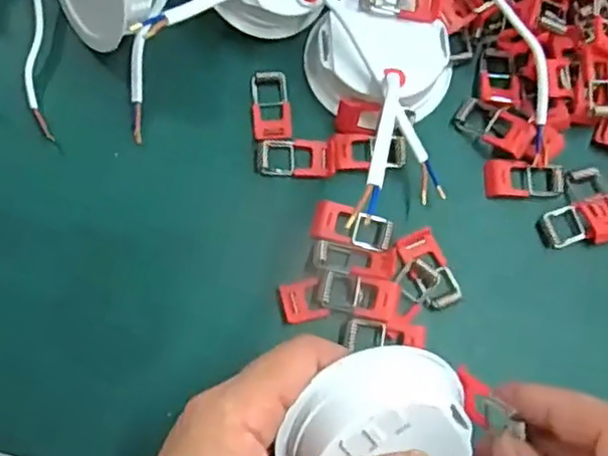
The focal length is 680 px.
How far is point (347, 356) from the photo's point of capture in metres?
0.236

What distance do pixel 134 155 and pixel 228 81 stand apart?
0.194 ft

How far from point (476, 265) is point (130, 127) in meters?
0.178

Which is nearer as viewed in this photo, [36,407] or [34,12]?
[36,407]

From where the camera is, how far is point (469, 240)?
0.326 meters

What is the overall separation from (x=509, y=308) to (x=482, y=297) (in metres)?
0.013

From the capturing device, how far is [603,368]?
1.034 feet

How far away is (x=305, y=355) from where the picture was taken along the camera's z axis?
233mm

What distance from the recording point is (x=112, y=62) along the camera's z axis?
13.06 inches

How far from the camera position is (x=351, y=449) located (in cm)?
22.2

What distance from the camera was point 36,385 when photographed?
0.291 m

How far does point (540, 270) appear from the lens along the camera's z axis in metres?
0.325

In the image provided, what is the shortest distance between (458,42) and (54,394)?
0.847ft

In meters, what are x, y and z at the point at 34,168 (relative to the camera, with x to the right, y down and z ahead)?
(-0.128, -0.028, 0.318)

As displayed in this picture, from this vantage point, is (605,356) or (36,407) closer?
(36,407)

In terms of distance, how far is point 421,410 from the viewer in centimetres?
22.8

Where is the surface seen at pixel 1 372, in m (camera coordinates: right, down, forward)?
(-0.133, 0.063, 0.292)

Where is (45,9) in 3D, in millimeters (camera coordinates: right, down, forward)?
(-126, -107, 329)

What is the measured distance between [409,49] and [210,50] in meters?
0.098

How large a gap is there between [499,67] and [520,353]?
14.4cm
